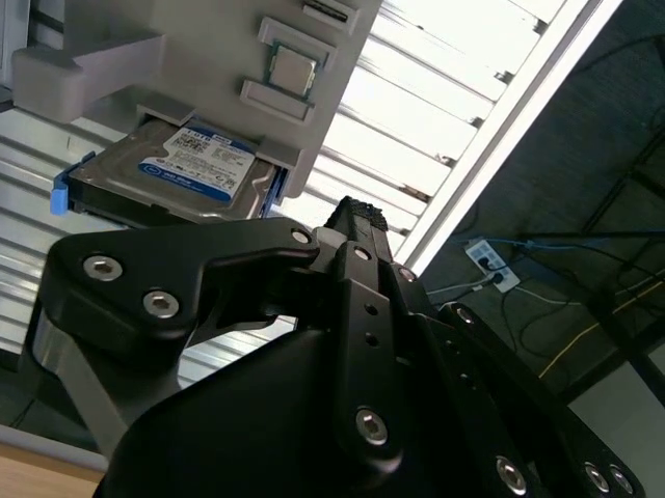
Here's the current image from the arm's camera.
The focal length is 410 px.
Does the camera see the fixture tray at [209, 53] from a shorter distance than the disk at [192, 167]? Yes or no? No.
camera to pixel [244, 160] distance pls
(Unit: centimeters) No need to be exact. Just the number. 32
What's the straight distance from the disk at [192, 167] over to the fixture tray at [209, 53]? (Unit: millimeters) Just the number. 107
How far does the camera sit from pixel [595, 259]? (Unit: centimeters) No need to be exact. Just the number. 135
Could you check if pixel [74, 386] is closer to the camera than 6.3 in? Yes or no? Yes.
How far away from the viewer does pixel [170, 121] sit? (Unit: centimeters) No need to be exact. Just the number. 31
